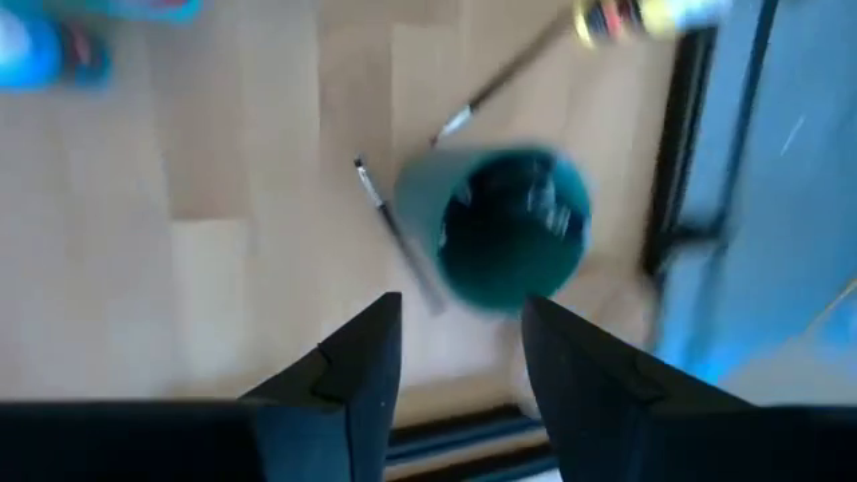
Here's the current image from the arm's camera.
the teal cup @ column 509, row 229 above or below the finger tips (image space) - Above.
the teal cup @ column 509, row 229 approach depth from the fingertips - 5.6in.
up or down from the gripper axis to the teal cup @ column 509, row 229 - Down.
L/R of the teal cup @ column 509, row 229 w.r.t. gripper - Right.
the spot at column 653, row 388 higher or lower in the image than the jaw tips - Lower.
